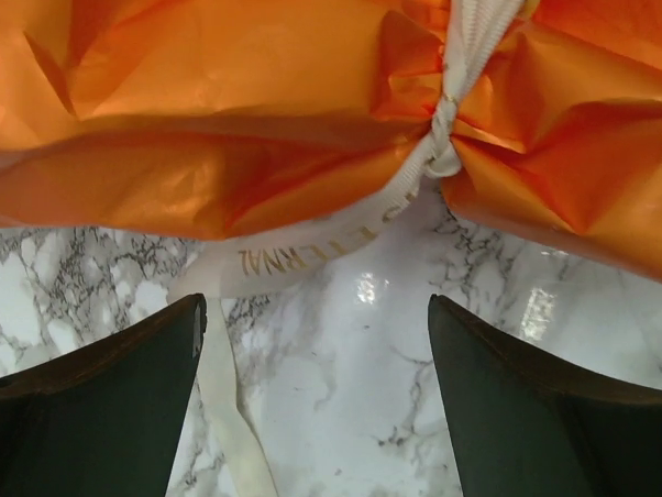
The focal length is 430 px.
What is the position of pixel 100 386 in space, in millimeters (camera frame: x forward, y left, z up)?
(84, 46, -27)

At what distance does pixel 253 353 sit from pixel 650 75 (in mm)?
200

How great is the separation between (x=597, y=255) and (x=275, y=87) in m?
0.082

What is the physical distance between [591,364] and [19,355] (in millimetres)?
324

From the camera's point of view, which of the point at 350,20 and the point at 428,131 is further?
the point at 428,131

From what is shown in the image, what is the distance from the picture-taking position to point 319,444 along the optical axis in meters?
0.235

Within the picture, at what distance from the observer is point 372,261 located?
202mm

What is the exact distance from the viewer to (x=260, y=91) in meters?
0.087

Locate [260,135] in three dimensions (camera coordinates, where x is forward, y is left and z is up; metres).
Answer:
(0.097, 0.016, 0.025)

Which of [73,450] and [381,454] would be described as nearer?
[73,450]

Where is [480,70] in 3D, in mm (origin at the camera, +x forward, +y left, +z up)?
(104, -36, 43)

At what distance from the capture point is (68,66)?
8.2 cm

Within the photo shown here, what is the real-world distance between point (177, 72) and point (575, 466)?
9.6 centimetres

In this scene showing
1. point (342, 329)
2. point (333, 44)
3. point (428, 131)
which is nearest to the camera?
point (333, 44)

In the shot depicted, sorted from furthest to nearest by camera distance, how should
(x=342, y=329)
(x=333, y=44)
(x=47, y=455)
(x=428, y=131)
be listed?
1. (x=342, y=329)
2. (x=428, y=131)
3. (x=333, y=44)
4. (x=47, y=455)

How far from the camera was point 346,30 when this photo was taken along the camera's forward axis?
0.090 metres

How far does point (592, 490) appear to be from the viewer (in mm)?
61

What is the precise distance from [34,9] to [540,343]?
0.680ft

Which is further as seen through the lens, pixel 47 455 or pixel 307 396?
pixel 307 396

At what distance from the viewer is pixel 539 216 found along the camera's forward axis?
0.099 meters

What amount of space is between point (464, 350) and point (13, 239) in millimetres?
259

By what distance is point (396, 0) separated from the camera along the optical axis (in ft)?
0.324

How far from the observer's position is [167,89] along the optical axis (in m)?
0.084
